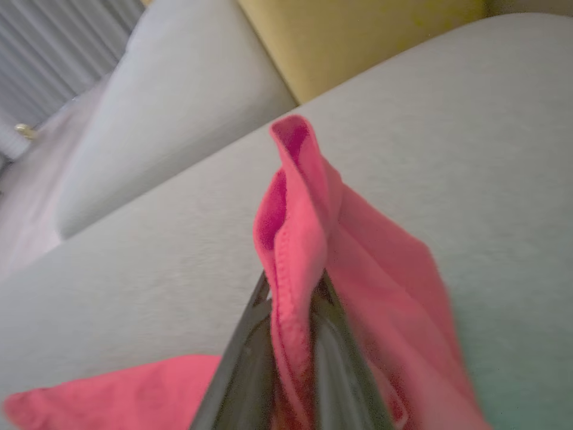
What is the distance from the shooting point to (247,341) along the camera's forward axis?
2.68 inches

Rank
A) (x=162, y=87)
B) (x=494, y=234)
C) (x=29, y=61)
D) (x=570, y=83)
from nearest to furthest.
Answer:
1. (x=494, y=234)
2. (x=570, y=83)
3. (x=162, y=87)
4. (x=29, y=61)

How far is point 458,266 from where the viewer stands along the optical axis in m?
0.170

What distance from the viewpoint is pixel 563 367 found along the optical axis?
0.125 metres

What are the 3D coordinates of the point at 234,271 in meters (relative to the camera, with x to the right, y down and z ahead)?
(-0.042, 0.046, 0.235)

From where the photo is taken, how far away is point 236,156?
1.167 feet

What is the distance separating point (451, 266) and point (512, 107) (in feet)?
0.484

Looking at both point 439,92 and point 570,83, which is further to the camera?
point 439,92

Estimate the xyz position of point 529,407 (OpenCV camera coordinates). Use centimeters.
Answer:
(11.2, 8.9, 12.3)

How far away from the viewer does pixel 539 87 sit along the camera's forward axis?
23.0cm

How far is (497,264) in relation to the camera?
16.2 cm

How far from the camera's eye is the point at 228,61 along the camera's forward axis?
643 mm

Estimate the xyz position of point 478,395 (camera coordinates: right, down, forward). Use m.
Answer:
(0.094, 0.088, 0.132)

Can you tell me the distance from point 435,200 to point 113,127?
0.697 meters

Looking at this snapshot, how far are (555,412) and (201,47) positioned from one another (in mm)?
878

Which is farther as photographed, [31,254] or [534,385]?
[31,254]

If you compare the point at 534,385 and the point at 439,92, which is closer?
the point at 534,385

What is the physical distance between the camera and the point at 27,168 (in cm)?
243.5

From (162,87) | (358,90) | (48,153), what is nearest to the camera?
(358,90)

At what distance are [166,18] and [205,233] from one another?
1.305 meters

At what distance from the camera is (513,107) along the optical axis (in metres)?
0.226

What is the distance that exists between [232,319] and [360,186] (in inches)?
5.59

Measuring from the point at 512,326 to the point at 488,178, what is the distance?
10.0 cm
